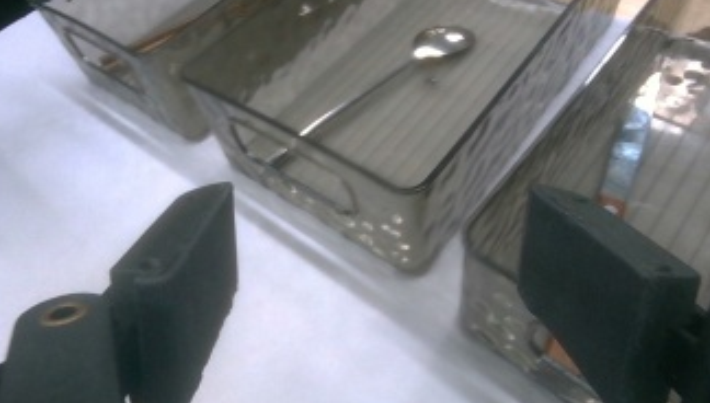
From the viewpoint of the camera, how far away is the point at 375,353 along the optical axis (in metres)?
0.229

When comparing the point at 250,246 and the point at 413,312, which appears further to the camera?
the point at 250,246

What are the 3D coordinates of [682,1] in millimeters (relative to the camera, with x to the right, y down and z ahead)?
(201, -123, 294)

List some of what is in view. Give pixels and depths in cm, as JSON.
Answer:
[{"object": "metal spoon", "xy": [445, 40], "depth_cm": 34.7}]

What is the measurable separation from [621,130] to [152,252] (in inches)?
11.15

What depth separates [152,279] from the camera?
0.208 feet

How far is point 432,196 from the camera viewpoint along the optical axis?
197 millimetres

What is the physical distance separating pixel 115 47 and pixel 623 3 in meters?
0.350

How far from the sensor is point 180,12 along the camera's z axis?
1.381 ft

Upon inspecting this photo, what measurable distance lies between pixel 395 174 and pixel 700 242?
0.510 ft

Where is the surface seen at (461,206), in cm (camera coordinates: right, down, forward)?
(5.3, 0.3, 24.1)

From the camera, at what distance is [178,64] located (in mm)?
280

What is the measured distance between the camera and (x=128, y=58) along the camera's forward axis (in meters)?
0.274

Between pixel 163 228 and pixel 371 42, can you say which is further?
pixel 371 42

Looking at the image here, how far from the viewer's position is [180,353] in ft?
0.222

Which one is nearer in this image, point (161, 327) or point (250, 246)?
point (161, 327)

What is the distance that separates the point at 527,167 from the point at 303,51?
0.625ft

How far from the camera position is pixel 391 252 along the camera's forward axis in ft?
0.781
